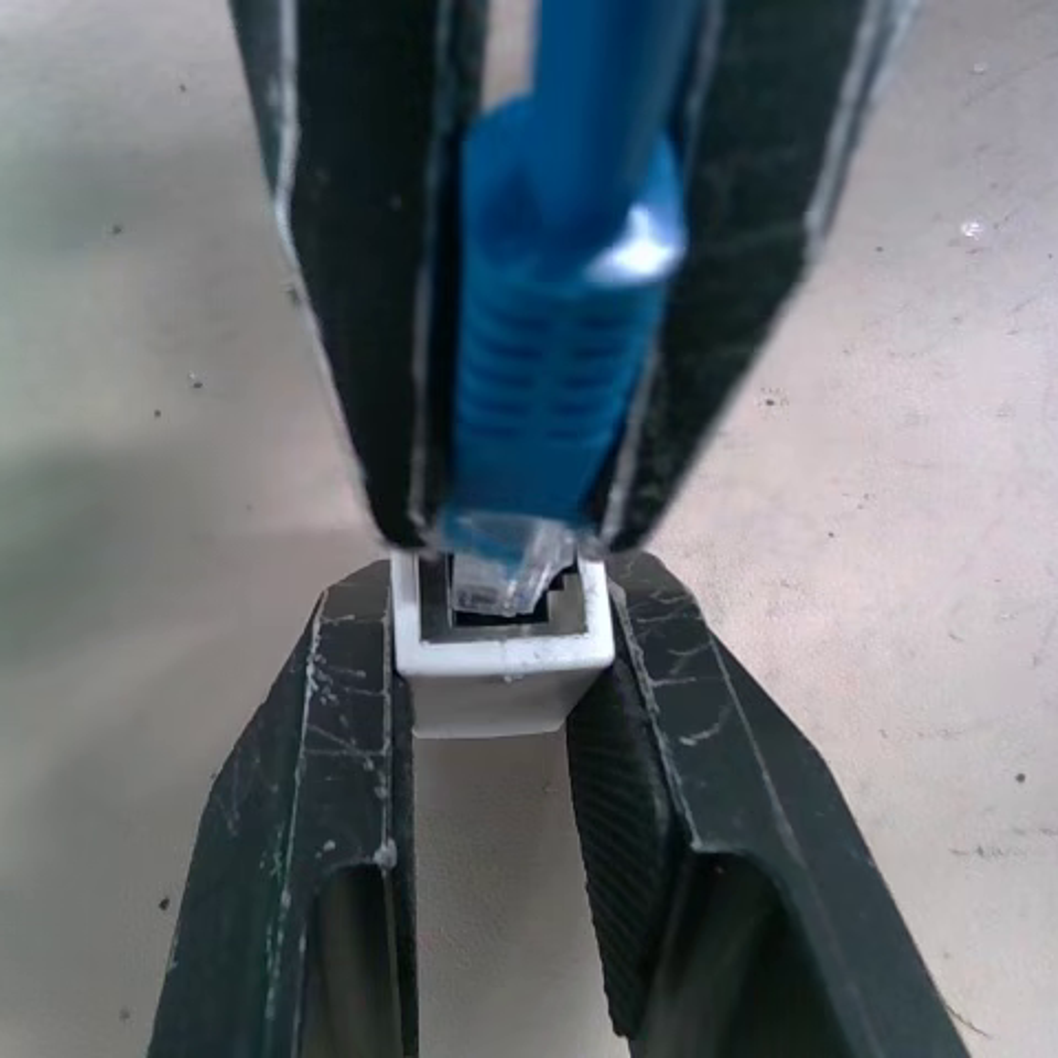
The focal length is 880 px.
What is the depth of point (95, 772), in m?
0.098
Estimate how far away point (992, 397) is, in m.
0.105
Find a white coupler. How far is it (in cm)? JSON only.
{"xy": [503, 649], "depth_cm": 7.4}
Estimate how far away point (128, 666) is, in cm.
10.2
